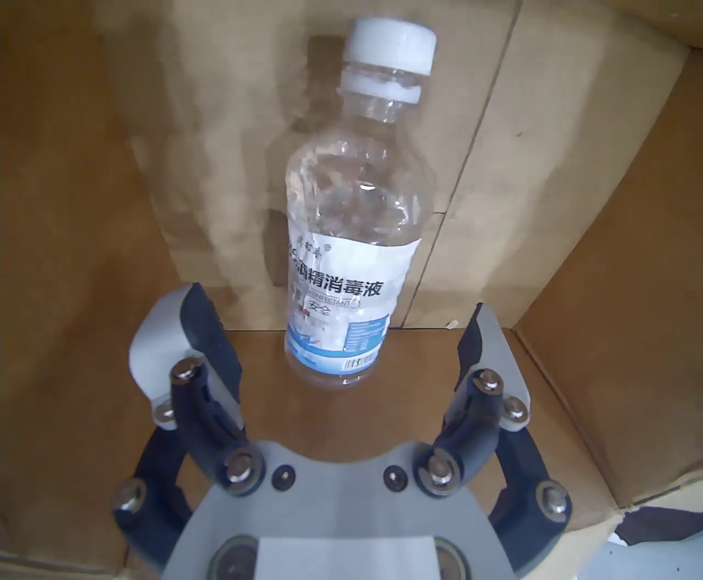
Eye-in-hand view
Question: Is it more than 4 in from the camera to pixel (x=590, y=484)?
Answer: yes

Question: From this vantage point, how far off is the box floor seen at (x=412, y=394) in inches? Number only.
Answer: 7.6

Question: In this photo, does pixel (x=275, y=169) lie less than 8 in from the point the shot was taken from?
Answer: yes

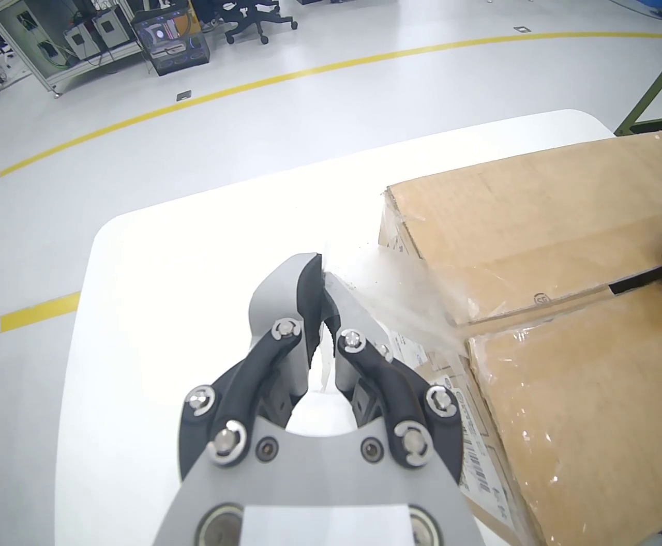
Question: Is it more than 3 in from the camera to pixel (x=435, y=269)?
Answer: yes

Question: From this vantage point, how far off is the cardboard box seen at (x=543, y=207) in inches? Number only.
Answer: 6.6

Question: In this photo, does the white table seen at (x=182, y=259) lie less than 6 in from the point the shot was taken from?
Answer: no

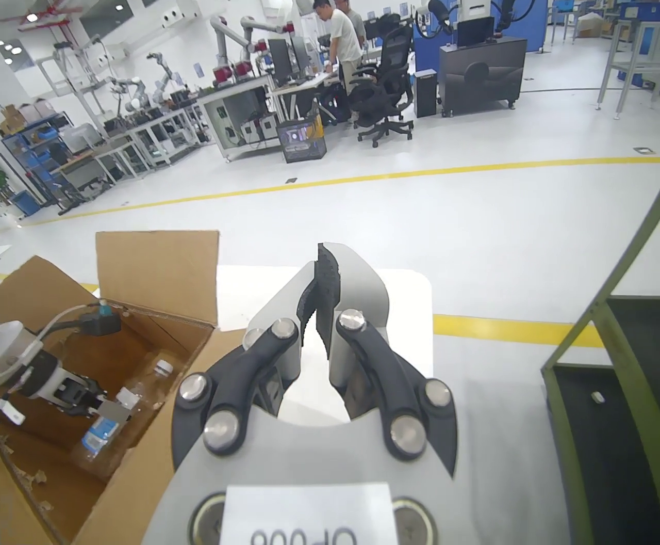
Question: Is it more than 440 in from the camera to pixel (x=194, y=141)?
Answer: no

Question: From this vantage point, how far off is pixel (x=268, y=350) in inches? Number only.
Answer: 3.2

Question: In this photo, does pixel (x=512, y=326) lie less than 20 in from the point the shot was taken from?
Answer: no

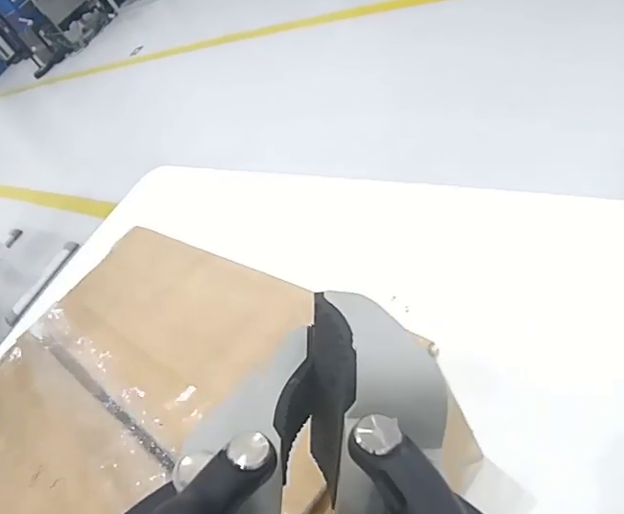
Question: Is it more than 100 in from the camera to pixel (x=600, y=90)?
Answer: no

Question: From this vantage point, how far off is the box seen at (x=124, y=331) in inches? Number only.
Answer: 12.6

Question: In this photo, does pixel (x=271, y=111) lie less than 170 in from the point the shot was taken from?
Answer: yes

